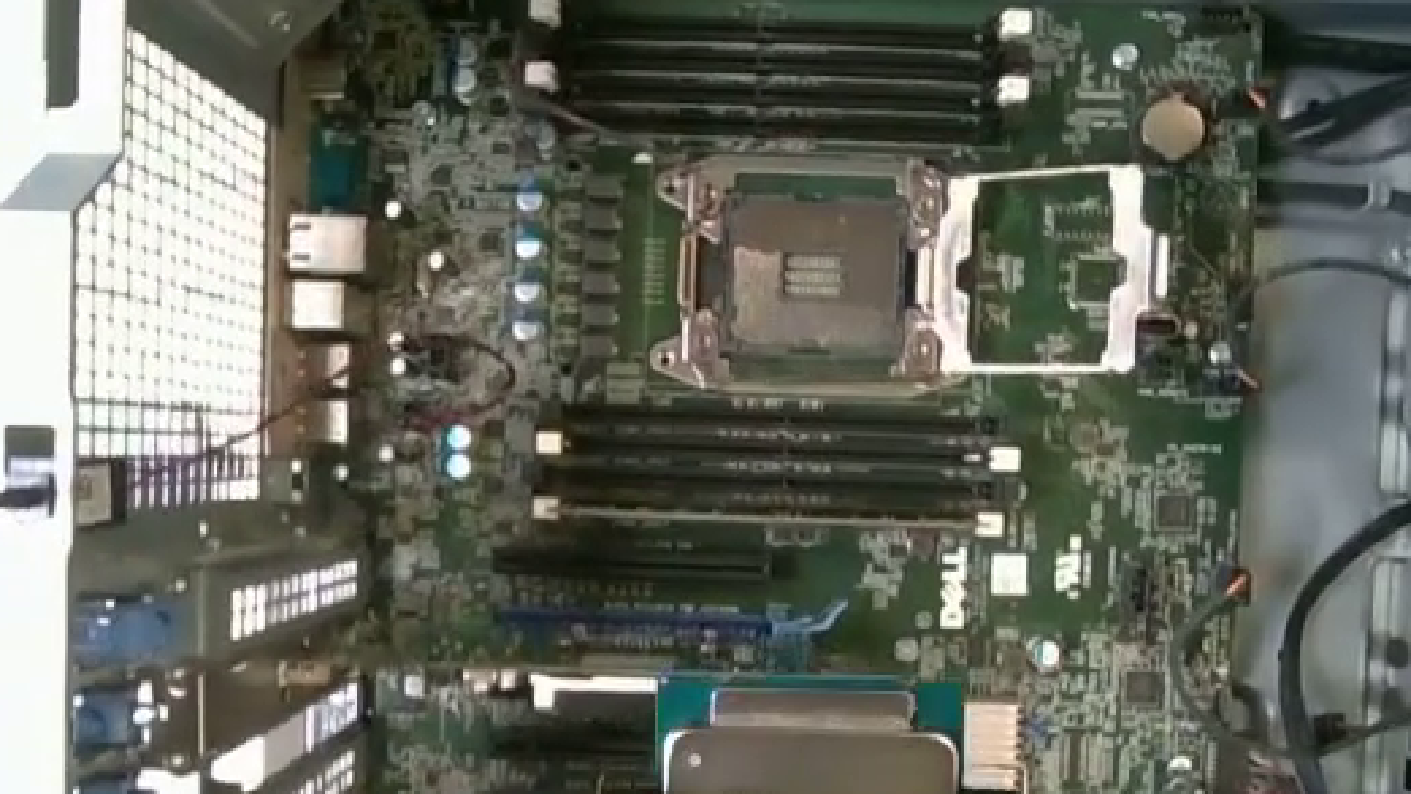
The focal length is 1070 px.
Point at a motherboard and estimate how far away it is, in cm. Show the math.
Location: (811, 323)
Opposite edges: (380, 453), (1239, 453)
Size in the image = 1239 - 380 = 859 px
Real size ~ 28.0 cm
Depth = focal length * real size / size in the image = 1070 * 28.0 / 859 = 34.9 cm
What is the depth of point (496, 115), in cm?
34.8
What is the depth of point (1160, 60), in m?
0.345
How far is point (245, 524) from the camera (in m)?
0.302
